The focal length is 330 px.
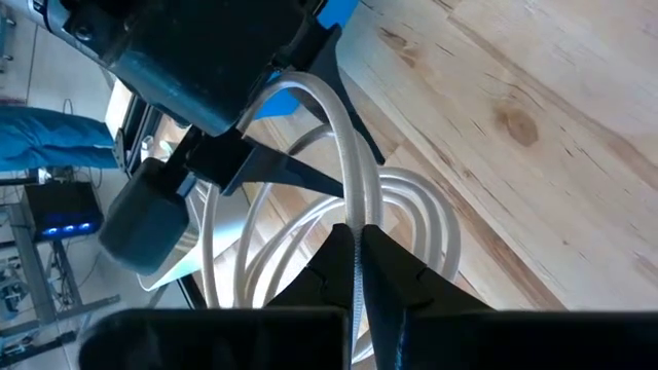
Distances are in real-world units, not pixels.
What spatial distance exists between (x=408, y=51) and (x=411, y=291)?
10.58 inches

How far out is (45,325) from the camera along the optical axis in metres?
2.78

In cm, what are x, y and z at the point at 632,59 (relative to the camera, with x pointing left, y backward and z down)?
(-18.4, -20.2, -7.9)

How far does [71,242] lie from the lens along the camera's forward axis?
10.710ft

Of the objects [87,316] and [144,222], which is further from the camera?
[87,316]

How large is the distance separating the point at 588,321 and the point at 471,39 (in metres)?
0.27

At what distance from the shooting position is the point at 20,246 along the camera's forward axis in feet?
9.54

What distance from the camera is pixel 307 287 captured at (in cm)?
6.6

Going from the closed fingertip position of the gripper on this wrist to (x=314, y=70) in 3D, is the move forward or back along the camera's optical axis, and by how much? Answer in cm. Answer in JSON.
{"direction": "forward", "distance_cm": 4.4}

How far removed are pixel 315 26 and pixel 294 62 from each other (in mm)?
19

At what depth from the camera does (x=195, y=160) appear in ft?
0.49

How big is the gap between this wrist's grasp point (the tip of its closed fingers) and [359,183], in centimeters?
2.1

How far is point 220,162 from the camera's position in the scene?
15.1cm

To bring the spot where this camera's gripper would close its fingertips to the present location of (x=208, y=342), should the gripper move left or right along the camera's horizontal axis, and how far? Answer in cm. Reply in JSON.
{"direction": "left", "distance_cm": 2.3}

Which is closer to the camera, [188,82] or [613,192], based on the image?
[188,82]

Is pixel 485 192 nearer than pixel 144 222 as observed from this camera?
No

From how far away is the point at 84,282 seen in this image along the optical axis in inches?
125.03

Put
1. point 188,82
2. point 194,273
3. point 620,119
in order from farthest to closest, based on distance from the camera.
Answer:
point 194,273 → point 620,119 → point 188,82

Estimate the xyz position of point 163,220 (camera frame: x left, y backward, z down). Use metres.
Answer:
(0.074, -0.146, 0.014)

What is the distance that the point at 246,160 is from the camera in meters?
0.15

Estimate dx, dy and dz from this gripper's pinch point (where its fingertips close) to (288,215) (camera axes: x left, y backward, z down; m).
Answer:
(0.061, -0.288, 0.014)

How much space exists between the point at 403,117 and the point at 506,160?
3.65 inches

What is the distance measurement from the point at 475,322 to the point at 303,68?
0.14 metres

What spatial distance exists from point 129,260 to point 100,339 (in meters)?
0.12

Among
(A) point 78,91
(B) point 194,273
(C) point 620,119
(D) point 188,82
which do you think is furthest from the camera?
(A) point 78,91

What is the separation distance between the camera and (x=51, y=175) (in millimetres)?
3403

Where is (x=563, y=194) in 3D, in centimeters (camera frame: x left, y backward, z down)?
(-16.2, -22.9, 0.5)
